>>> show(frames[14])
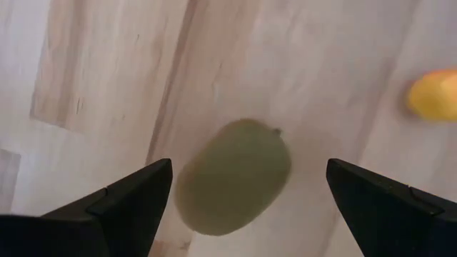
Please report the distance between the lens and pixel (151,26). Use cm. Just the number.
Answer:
15.3
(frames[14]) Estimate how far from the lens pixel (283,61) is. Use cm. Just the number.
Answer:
15.0
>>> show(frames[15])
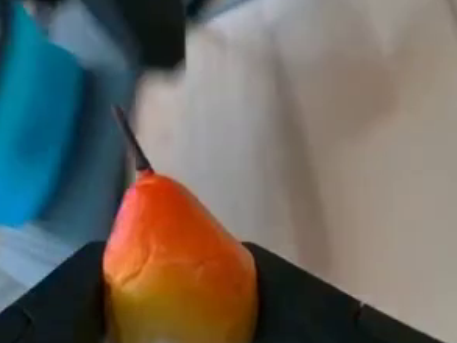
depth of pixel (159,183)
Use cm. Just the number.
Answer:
9.3
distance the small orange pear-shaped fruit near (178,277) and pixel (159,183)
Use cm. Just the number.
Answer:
2.0
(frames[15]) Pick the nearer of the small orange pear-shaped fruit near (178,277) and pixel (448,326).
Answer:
small orange pear-shaped fruit near (178,277)
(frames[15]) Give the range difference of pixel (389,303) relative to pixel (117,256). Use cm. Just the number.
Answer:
22.0
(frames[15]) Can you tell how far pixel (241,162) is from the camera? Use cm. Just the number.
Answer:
45.3
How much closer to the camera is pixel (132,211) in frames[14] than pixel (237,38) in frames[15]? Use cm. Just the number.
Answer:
44.3
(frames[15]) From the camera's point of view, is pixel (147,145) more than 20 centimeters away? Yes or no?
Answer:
Yes
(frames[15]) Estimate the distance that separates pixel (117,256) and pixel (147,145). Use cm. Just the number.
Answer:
53.7
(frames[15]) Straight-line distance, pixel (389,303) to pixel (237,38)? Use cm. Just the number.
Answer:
30.7
